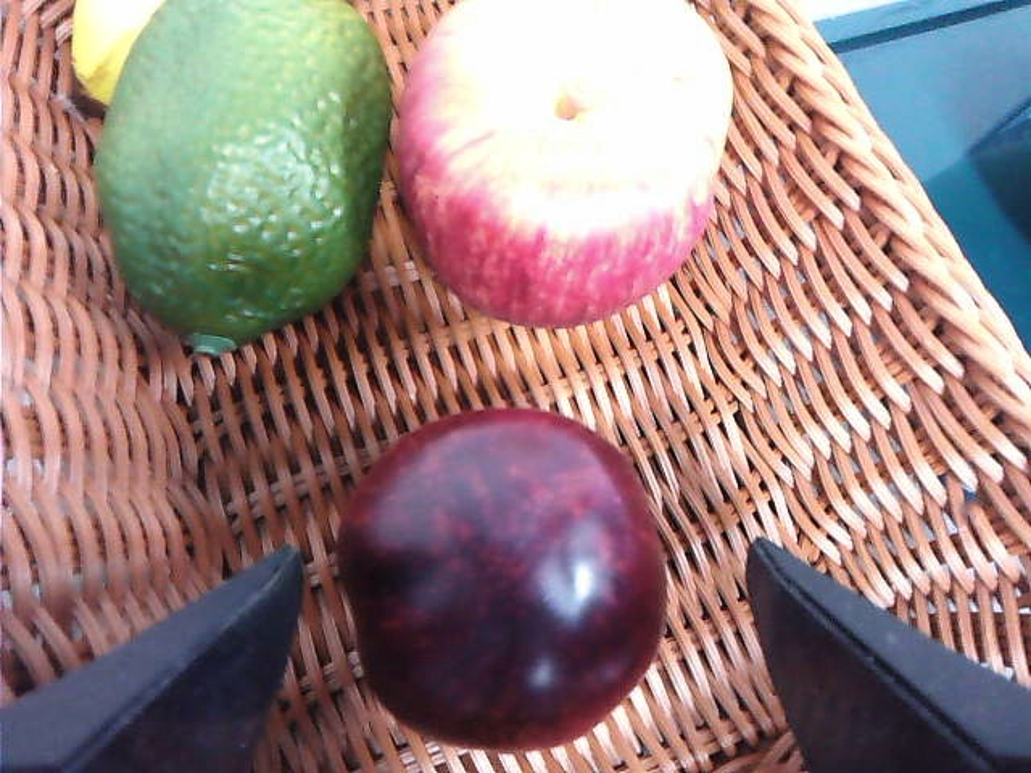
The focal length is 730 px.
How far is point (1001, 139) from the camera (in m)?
0.241
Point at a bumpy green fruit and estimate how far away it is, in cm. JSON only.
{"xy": [244, 160], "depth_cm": 14.0}
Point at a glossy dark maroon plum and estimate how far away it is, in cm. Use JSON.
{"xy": [503, 578], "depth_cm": 11.0}
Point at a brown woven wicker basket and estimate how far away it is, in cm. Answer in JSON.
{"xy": [838, 401], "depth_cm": 16.7}
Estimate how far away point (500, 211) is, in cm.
13.3
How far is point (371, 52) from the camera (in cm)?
16.0
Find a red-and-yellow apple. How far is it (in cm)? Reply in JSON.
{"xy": [563, 153], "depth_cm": 13.3}
